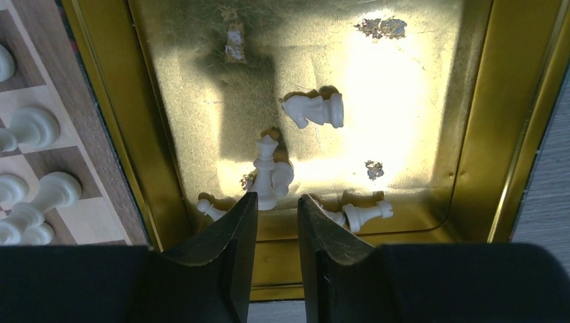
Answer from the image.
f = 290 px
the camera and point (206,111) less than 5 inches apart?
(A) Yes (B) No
(B)
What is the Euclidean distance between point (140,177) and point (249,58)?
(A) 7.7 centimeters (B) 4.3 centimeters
(A)
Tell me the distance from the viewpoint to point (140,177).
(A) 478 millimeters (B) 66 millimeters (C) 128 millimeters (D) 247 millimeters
(C)
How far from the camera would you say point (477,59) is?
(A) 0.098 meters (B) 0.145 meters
(B)
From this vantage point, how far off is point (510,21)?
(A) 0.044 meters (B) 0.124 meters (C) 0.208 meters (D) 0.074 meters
(B)
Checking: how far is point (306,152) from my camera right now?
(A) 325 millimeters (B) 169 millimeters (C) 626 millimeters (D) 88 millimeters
(B)
